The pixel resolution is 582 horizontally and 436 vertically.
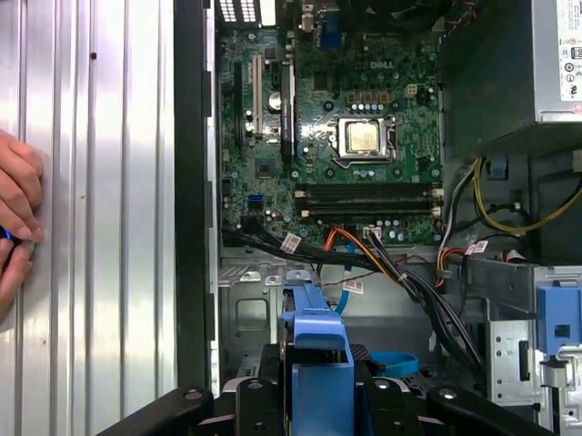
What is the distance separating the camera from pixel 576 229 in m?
0.345

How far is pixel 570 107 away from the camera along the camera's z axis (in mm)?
263

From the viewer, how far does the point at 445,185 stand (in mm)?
415

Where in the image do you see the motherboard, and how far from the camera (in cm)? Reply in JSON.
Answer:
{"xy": [365, 83], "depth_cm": 40.7}

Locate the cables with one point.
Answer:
(391, 268)

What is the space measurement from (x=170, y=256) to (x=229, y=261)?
6.9 cm

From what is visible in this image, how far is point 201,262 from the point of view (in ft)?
0.790

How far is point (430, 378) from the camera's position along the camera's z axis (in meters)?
0.405

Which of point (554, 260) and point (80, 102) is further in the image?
point (80, 102)

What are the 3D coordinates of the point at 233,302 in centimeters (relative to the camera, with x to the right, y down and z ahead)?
(-6.4, 9.2, 41.4)

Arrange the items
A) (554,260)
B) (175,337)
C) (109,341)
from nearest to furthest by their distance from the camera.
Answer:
(175,337) < (554,260) < (109,341)

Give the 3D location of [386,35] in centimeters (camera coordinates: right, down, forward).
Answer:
(11.0, -21.2, 40.5)

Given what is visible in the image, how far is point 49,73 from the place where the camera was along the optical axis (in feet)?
1.381

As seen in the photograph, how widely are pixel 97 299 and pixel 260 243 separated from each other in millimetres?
213

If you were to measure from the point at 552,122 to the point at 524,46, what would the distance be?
0.210ft

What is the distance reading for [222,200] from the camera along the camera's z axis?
0.396 metres

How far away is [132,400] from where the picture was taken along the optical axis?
40.8 centimetres

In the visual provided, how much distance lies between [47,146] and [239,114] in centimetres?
23.0

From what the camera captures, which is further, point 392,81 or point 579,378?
point 392,81
